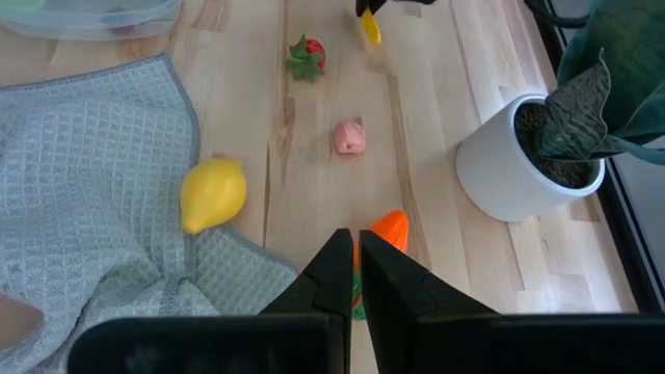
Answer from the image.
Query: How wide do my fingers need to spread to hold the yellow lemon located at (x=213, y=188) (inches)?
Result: ~1.6 inches.
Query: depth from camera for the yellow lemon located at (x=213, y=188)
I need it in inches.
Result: ~8.8 inches.
